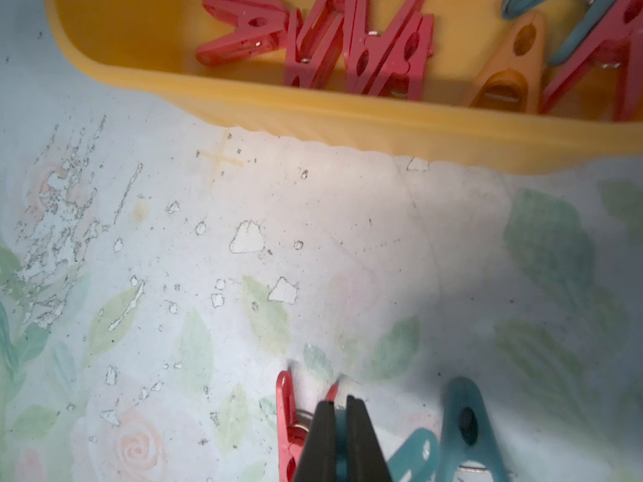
[request] distance camera the surface at x=588, y=21
No need to be exact.
[reply] Its depth is about 11 cm.
[request] camera to the surface at x=231, y=159 distance pls
No need to be exact.
[reply] The camera is 17 cm from the surface at x=231, y=159.
[request] Taking depth into account, what's the distance between the surface at x=184, y=147 and the surface at x=588, y=21? No need to be exact.
[reply] Roughly 21 cm in a straight line.
[request] distance camera the surface at x=174, y=50
No need to be exact.
[reply] Maybe 17 cm.
[request] How far is the surface at x=231, y=159 located from the surface at x=255, y=48? No need to be exact.
[reply] Roughly 6 cm.
[request] Judge whether the surface at x=255, y=48 lies more than 28 cm away from the camera. Answer yes or no.
[reply] No
[request] Distance, the surface at x=4, y=461 to the surface at x=174, y=50? No need to be exact.
[reply] Approximately 29 cm.
